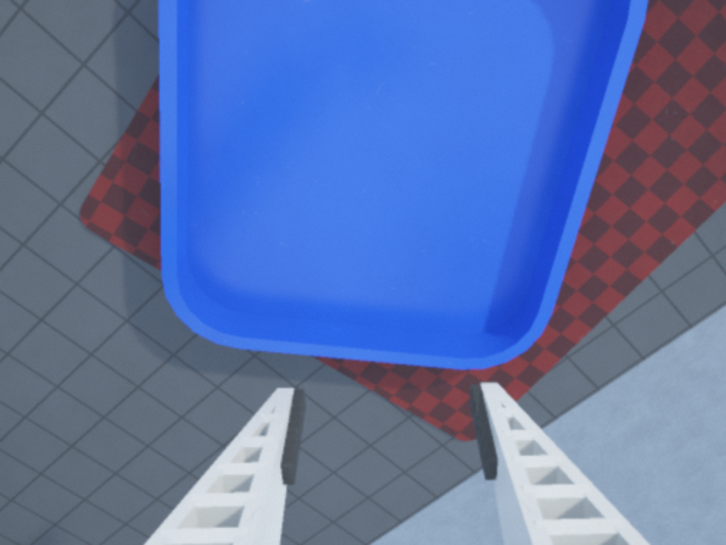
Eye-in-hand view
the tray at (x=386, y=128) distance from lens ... 12.3 inches
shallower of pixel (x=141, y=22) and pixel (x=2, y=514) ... Pixel (x=141, y=22)
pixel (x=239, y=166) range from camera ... 12.6 inches
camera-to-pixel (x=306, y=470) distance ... 16.7 inches
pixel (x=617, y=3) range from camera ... 11.0 inches
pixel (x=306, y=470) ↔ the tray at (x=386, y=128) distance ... 9.1 inches
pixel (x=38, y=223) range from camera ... 13.3 inches
